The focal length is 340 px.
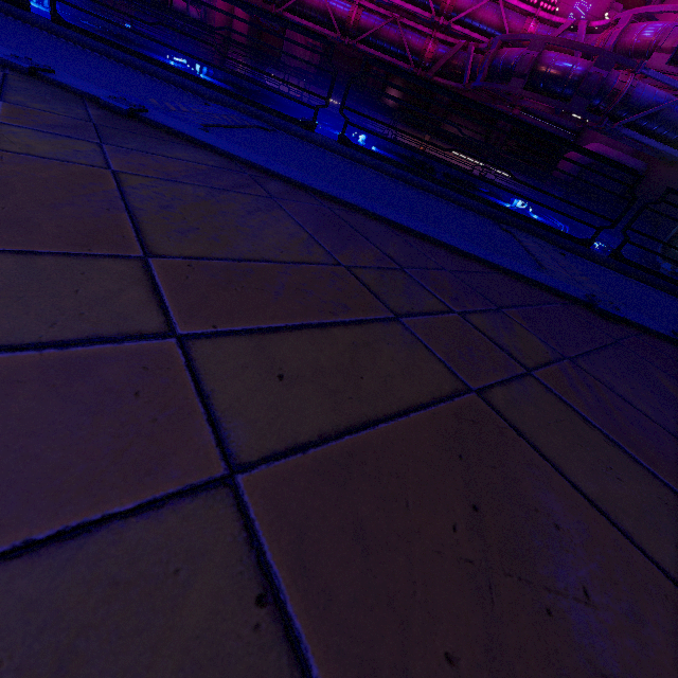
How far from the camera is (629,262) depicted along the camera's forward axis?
6.04m

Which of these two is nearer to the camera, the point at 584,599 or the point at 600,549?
the point at 584,599

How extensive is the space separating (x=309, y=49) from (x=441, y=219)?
3.71 metres

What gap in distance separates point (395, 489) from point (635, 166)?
25583 mm

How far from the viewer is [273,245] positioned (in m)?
1.63

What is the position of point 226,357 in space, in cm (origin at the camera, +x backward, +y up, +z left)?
(-93, -5, 31)

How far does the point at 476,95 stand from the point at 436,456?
2788cm

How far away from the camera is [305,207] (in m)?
2.31

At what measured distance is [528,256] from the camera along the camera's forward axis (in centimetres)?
425

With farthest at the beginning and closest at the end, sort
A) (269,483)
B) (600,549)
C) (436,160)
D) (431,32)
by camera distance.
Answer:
(431,32) → (436,160) → (600,549) → (269,483)

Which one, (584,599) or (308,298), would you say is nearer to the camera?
(584,599)

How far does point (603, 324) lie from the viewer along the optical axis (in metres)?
2.50

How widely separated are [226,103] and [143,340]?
21.3ft

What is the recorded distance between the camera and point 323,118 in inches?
624

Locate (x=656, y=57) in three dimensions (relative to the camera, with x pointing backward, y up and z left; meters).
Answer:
(-14.77, 12.26, -13.83)

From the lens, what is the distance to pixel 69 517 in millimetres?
535

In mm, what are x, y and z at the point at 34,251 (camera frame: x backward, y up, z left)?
(-1009, 260, 906)

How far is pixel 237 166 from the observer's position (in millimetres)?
2549

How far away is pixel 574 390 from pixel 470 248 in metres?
1.68

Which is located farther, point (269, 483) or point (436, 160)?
point (436, 160)

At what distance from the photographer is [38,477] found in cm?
56

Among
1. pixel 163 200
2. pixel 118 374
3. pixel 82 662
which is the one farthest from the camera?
pixel 163 200

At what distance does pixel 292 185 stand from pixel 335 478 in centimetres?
245
